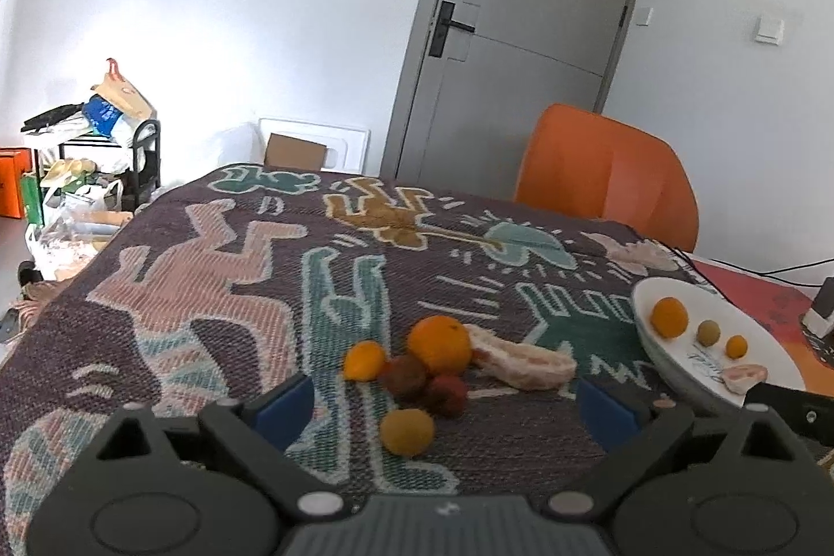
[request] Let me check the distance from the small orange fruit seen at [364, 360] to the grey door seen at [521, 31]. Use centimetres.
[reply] 168.7 centimetres
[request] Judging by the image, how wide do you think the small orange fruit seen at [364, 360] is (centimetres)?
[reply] 2.5 centimetres
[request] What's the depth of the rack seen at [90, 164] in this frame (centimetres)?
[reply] 126.3 centimetres
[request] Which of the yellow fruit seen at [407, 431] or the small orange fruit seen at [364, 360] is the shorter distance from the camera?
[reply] the yellow fruit
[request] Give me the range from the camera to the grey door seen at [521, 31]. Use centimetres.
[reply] 151.5 centimetres
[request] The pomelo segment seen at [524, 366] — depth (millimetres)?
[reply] 269 millimetres
